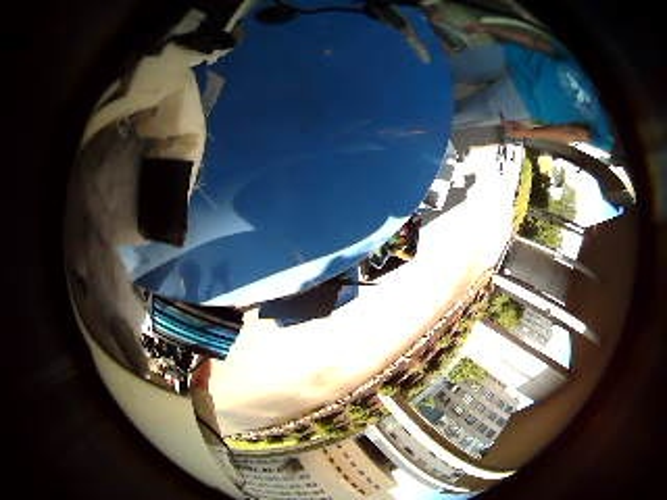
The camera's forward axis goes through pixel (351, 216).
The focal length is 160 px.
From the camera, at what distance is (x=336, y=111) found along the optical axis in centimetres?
21.8

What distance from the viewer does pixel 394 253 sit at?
119.2cm

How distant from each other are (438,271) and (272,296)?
3.364 metres

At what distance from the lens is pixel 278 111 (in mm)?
179

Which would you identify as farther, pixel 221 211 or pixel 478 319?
pixel 478 319

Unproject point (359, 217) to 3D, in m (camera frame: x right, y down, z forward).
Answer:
(0.023, -0.027, 0.310)

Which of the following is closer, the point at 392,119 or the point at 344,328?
the point at 392,119

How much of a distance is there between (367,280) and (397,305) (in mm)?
1698

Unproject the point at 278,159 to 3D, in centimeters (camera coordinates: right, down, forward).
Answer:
(-10.1, -10.5, 20.4)

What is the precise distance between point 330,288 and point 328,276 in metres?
0.413

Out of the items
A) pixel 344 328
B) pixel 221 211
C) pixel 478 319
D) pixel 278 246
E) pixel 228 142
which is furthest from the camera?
pixel 478 319

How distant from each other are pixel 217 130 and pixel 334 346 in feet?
7.874

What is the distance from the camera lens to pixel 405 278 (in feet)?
7.470

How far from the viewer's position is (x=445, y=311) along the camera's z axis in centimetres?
388.1

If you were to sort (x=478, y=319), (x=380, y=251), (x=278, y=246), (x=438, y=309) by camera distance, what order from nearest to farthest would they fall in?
(x=278, y=246) → (x=380, y=251) → (x=438, y=309) → (x=478, y=319)

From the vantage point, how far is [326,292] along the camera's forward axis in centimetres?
69.2

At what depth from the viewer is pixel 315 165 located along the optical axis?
0.770 ft

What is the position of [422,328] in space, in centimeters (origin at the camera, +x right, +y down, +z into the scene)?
(186.5, 241.7, 336.4)

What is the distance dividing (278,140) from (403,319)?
3.286m

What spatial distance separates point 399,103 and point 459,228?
347.2cm

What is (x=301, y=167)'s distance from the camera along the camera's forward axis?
0.738 ft

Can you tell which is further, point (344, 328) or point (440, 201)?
point (344, 328)

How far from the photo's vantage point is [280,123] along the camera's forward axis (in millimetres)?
187
